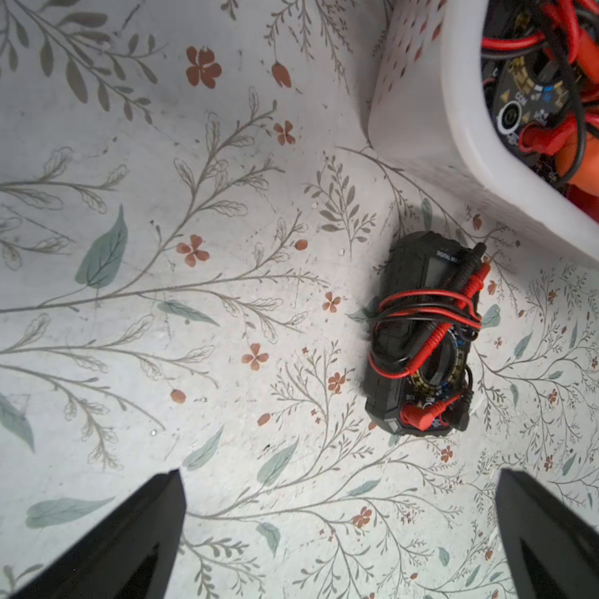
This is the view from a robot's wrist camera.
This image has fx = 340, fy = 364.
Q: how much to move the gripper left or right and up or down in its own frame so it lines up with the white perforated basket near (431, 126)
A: You'd move 3.7 centimeters right and 8.6 centimeters up.
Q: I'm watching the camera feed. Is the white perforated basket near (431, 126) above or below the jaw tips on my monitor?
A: The white perforated basket near (431, 126) appears above the jaw tips in the camera image.
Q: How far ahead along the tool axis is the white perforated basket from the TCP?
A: 8.4 centimeters from the fingertips.
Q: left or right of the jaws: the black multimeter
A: The black multimeter? right.
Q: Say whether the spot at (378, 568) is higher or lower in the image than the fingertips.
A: In the image, the spot at (378, 568) appears lower than the fingertips.
